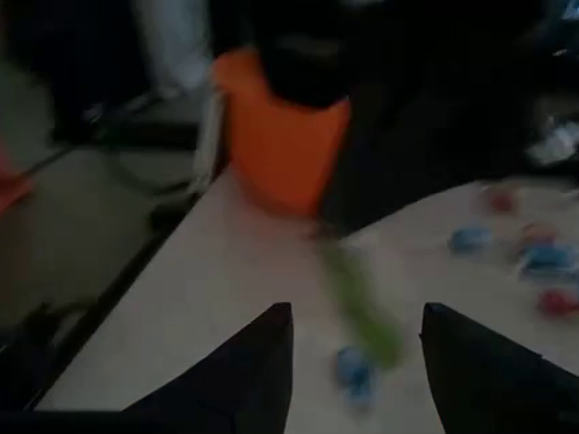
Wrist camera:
Operator: Determine if the end effector, advanced 40 cm along its pointing direction, would still be short of the candy @ <360, 304>. Write 1 for yes and 0 for no.
Robot: 0
